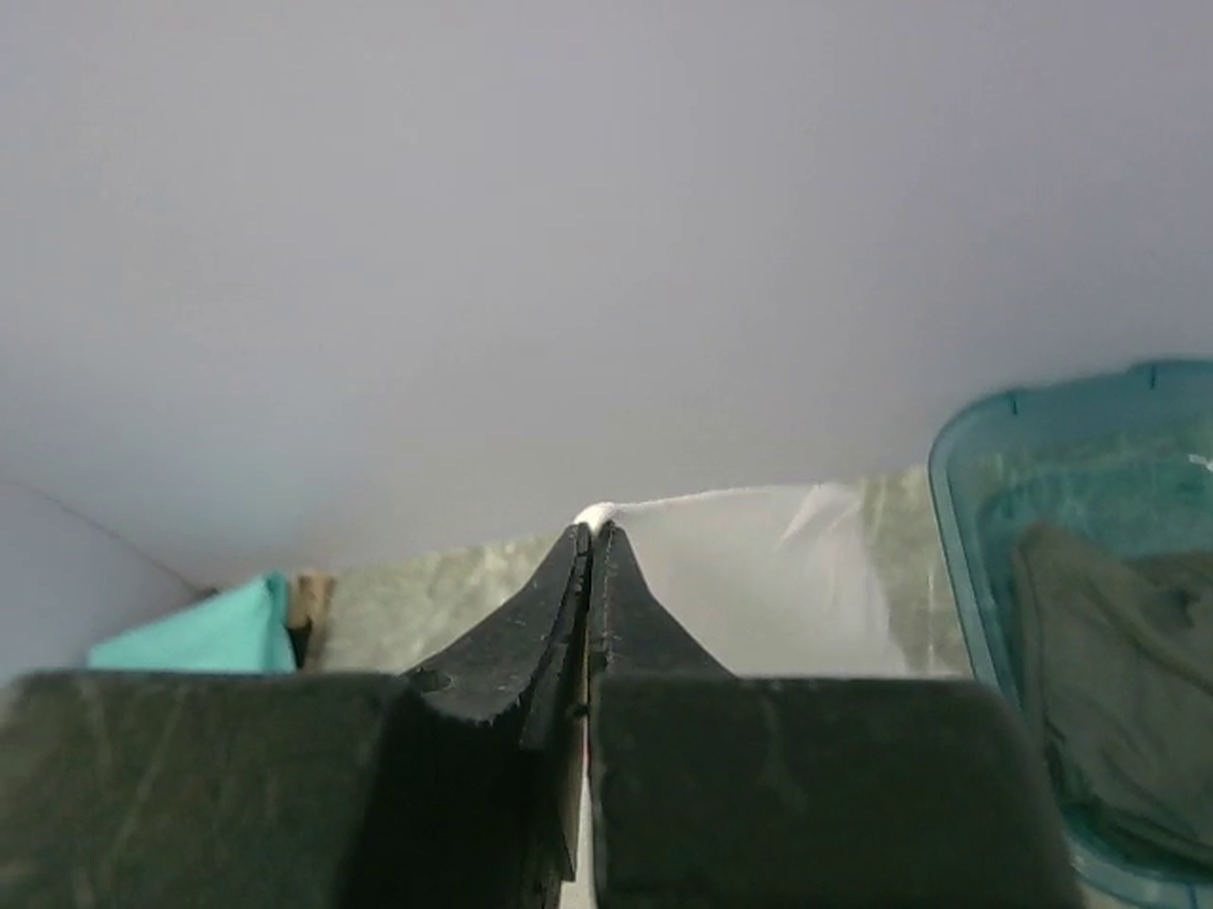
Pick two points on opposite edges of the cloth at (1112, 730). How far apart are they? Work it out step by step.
True size ≈ 19.4 cm
Endpoints: (1112, 557), (1112, 843)
Size in pixels = 843 − 557 = 286 px
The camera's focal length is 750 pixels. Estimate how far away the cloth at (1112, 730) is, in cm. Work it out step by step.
Distance = focal length × true size ÷ size in pixels = 750 × 19.4 ÷ 286 = 50.9 cm
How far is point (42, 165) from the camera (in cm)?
49.7
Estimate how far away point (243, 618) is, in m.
0.807
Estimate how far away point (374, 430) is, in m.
0.705
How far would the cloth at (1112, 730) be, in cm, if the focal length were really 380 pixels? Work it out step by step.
Distance = focal length × true size ÷ size in pixels = 380 × 19.4 ÷ 286 = 25.8 cm
